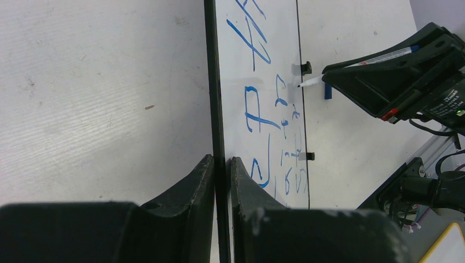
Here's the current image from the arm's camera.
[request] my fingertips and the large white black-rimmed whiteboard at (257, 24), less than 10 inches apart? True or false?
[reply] true
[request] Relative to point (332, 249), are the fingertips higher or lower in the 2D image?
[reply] higher
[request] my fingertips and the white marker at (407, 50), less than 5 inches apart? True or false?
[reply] false
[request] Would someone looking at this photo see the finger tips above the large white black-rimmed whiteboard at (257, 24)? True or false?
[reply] false
